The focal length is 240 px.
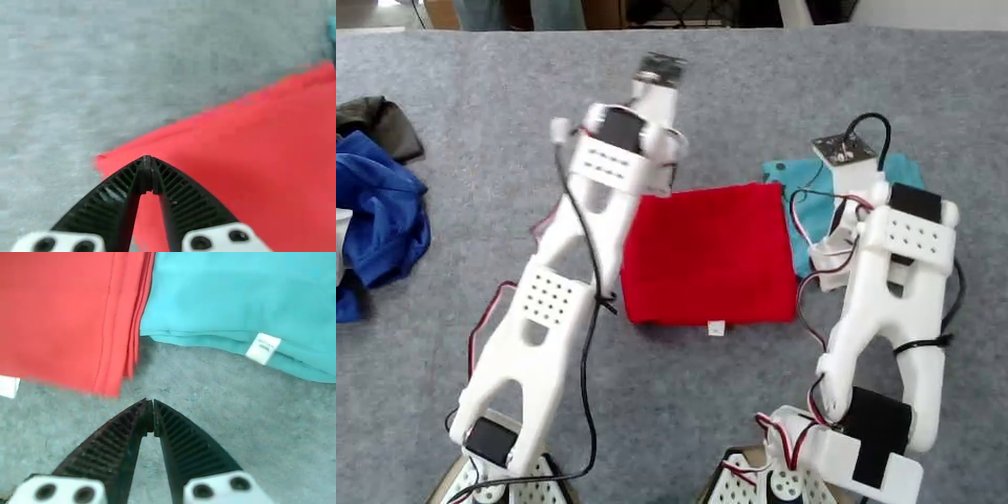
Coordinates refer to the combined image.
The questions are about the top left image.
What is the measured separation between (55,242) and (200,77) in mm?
127

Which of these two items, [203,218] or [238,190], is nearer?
[203,218]

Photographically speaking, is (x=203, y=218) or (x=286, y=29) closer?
(x=203, y=218)

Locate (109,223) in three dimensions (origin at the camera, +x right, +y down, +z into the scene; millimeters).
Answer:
(-18, 34, 83)

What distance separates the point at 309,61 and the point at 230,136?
2.91 inches

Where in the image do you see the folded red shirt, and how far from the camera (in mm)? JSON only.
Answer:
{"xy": [247, 157], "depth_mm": 163}

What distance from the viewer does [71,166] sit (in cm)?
16.9

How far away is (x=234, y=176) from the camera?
164 mm

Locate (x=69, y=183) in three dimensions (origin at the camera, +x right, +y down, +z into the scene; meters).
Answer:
(-0.066, 0.043, 0.170)

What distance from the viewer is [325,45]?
0.529 feet

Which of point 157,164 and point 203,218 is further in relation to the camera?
point 157,164

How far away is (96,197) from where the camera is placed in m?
0.095

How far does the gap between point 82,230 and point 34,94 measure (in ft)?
0.376

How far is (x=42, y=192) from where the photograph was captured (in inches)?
6.73

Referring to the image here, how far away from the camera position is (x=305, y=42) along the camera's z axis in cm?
16.1

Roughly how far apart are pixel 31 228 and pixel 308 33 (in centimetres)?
23.7

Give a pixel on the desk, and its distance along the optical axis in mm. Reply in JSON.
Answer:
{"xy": [105, 63], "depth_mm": 159}

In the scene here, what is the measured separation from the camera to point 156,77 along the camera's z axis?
0.530 feet

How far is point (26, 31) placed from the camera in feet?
0.508
